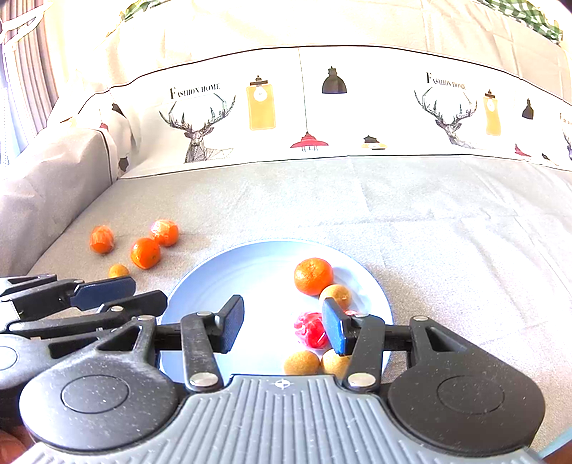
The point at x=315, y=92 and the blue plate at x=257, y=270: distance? 44.6 centimeters
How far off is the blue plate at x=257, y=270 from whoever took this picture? 27.6 centimeters
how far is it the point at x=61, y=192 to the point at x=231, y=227 32.6 centimeters
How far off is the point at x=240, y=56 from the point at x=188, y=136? 22.3 centimeters
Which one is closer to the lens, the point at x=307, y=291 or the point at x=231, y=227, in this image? The point at x=307, y=291
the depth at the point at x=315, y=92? 52.4 centimeters
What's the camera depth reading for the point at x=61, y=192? 34.0 centimeters
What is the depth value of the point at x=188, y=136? 57.3 centimeters
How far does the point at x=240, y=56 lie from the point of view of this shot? 49.3 centimeters
